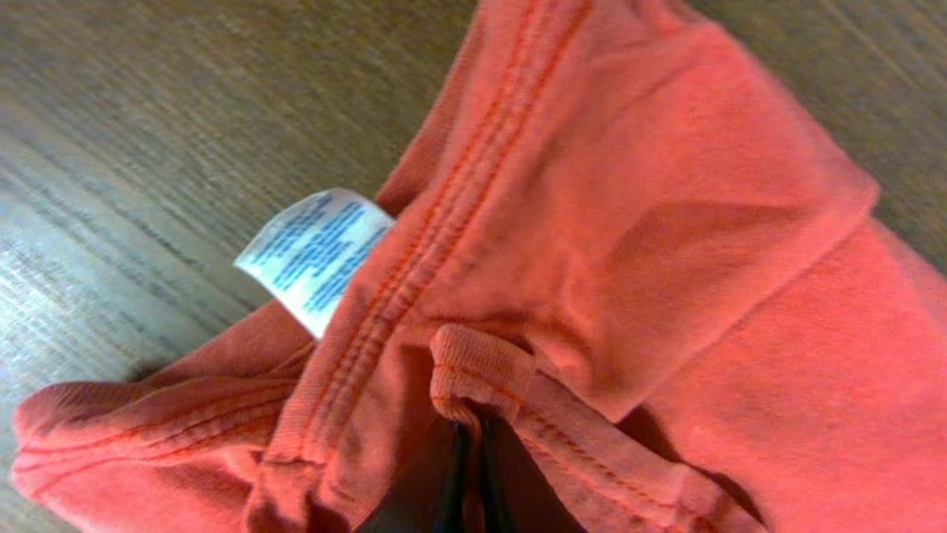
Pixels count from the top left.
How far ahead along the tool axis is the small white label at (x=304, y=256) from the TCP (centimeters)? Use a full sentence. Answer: Depth-wise, along the approach, the small white label at (x=304, y=256) lies in front of the fingers by 2.9 cm.
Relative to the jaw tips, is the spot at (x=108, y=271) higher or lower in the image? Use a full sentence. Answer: The spot at (x=108, y=271) is higher in the image.
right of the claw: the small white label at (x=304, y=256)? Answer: No.
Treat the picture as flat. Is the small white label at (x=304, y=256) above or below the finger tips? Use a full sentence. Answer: In the picture, the small white label at (x=304, y=256) is above the finger tips.
